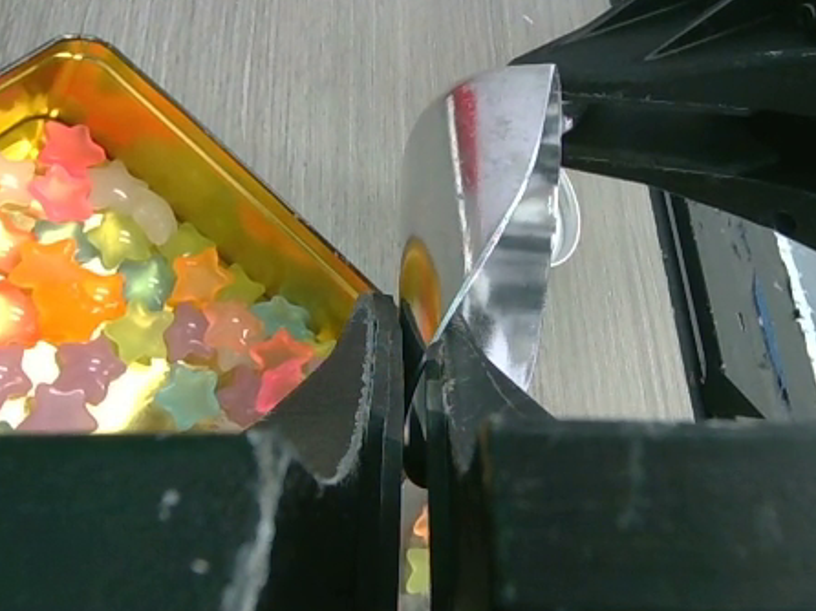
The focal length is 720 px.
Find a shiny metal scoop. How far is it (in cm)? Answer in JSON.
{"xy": [482, 161], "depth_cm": 14.2}
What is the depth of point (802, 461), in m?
0.034
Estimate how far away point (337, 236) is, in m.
0.311
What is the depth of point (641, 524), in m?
0.032
